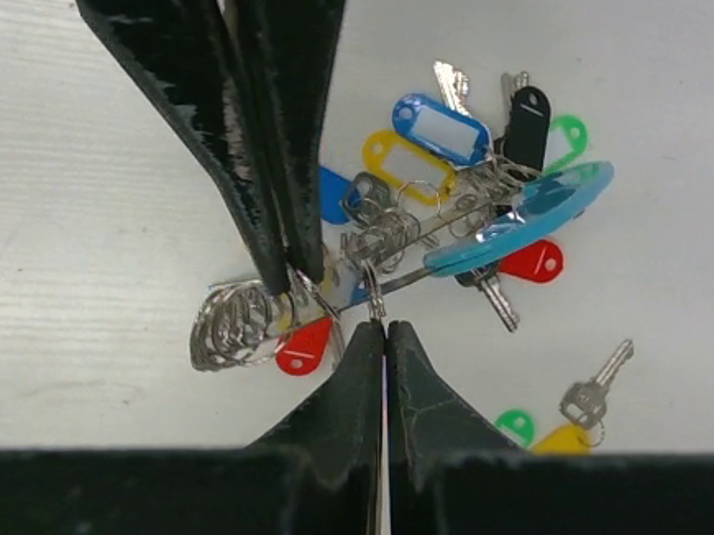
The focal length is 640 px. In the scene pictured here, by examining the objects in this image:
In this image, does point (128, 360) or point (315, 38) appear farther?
point (128, 360)

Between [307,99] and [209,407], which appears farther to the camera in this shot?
[209,407]

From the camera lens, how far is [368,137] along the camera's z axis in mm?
301

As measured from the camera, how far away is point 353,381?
0.341 feet

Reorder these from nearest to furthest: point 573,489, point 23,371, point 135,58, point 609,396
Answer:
point 573,489 → point 135,58 → point 23,371 → point 609,396

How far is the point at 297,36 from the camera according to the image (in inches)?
3.91

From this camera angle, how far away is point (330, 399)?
0.098 m

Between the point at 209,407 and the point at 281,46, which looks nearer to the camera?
the point at 281,46

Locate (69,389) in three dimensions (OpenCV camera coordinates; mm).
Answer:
(-131, 56, 301)

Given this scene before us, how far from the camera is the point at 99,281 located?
0.296 m

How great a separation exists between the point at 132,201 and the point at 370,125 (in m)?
0.113

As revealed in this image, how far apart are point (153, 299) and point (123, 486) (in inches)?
10.93

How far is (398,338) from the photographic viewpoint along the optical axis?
0.426 ft

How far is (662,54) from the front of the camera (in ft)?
1.024

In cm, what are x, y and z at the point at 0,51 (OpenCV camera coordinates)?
(-15.2, -9.2, 28.0)

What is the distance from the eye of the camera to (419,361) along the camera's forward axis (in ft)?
0.379

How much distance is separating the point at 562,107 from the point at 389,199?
0.321ft

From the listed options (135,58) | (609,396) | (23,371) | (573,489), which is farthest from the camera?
(609,396)

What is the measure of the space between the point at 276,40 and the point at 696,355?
31.9 centimetres

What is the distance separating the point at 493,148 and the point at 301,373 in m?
0.142

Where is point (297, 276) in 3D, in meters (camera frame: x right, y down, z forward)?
(-0.013, 0.002, 0.150)

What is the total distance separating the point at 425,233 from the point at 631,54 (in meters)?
0.138

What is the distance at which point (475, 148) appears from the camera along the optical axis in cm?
30.2
